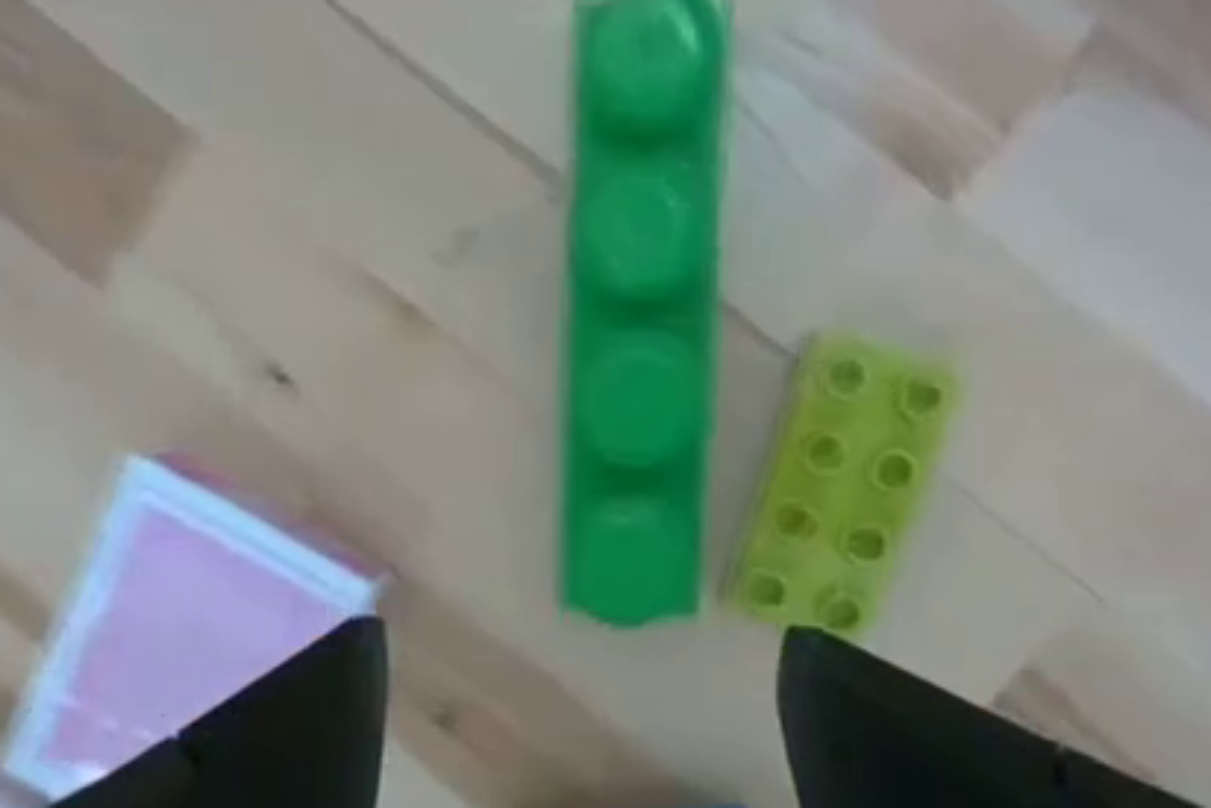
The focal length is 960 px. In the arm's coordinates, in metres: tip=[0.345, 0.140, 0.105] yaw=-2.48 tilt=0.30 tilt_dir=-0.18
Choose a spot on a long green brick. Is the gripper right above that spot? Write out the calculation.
Long green brick: pixel (653, 27)
Going straight down, the gripper lands at: (632, 537)
Gap right in the picture ≈ 0.003 m
Gap up in the picture ≈ 0.092 m
Picture right, in the arm's axes = (cos(yaw), sin(yaw)) = (cos(-2.48), sin(-2.48)) = (-0.789, -0.614)
Picture up, in the arm's axes = (-sin(yaw), cos(yaw)) = (0.614, -0.789)
Move = gap right × picture right + gap up × picture up = 0.003 × (-0.789, -0.614) + 0.092 × (0.614, -0.789) = (0.054, -0.074) m
Goal = tip + move = (0.345, 0.140) + (0.054, -0.074) = (0.399, 0.066) m
Length of the move = √(0.054² + (-0.074)²) = 0.092 m
Lined up (within 0.02 m)? 0.092 ≥ 0.02, so no
